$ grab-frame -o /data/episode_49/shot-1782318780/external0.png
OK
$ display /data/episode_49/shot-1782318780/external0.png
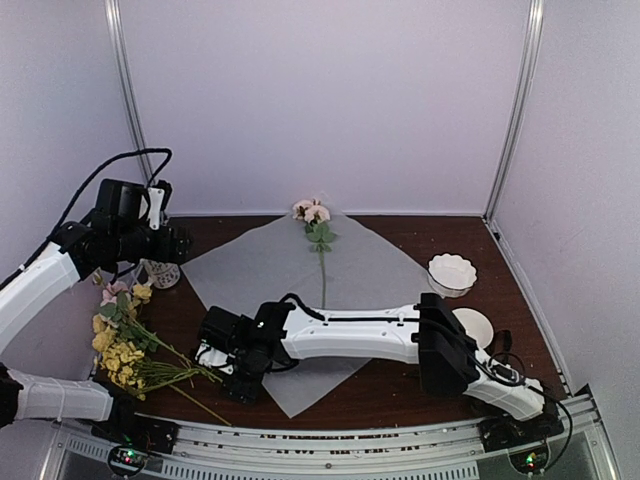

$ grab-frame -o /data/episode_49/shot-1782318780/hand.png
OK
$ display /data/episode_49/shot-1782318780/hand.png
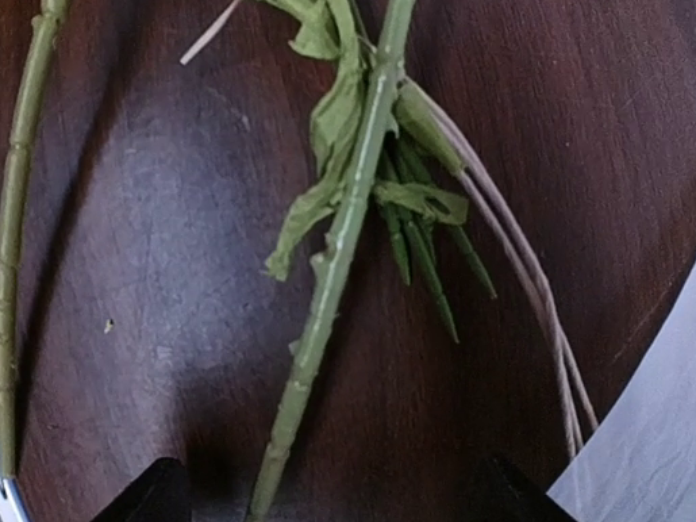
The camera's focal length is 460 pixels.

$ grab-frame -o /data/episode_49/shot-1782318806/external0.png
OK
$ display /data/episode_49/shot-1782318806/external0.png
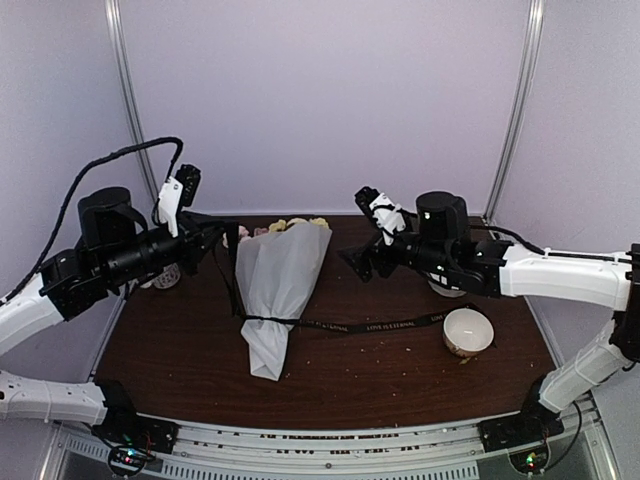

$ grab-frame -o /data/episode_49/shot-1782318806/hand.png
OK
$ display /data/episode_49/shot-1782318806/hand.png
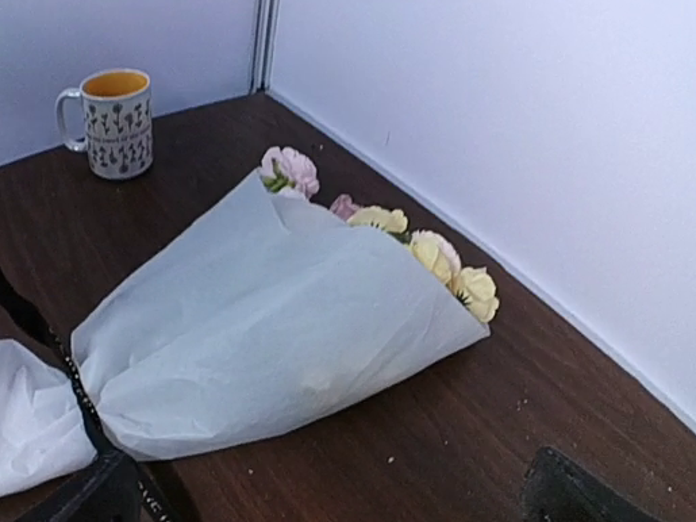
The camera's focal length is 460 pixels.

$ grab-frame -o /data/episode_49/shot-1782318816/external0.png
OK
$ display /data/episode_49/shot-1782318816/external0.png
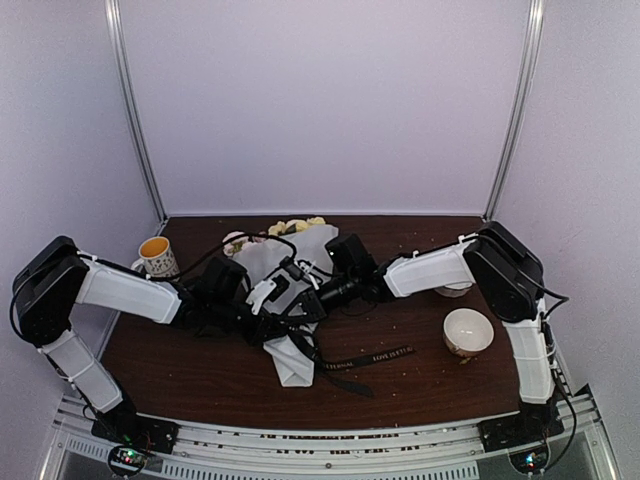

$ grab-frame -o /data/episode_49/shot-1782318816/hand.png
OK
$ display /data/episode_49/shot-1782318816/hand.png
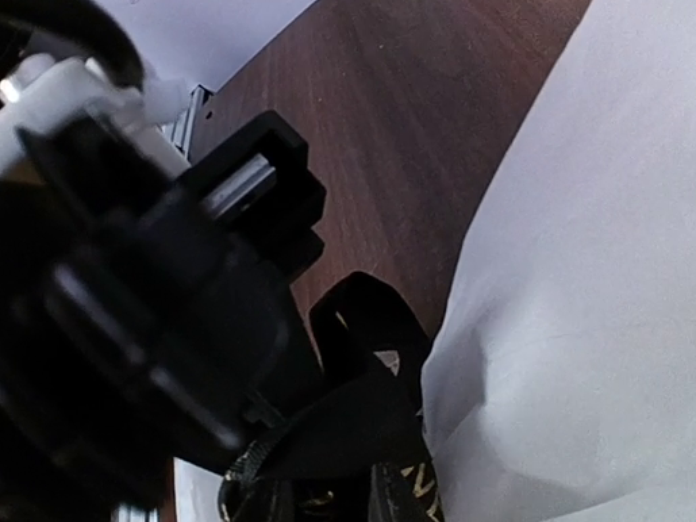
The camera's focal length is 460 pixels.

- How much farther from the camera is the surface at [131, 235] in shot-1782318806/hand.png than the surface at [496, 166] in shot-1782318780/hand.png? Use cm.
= 36
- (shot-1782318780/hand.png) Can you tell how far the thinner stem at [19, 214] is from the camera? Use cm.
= 8
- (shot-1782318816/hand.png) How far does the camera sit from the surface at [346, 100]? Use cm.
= 30
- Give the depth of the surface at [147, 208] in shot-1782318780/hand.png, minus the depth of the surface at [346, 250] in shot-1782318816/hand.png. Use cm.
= -14
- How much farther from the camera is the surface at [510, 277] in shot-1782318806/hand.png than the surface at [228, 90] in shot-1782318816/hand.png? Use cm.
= 7
